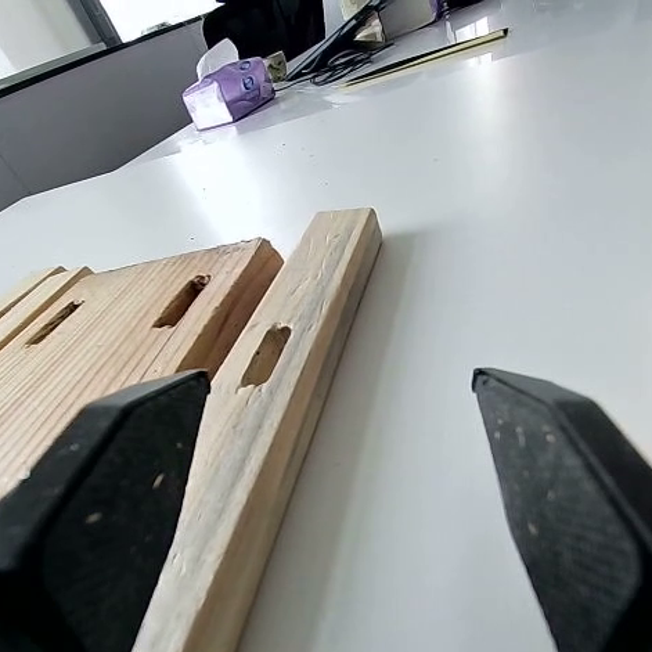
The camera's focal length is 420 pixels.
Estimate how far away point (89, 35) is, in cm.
159.0
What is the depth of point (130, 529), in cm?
6.9
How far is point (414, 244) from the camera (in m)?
0.21
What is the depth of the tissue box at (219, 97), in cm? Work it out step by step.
Physical size ≈ 14.1 cm
Edge pixels: (190, 113), (267, 74)
Size in pixels = sqrt((267 - 190)^2 + (113 - 74)^2) = 86 px
Depth = focal length * physical size / size in pixels = 420 * 14.1 / 86 = 68.9 cm
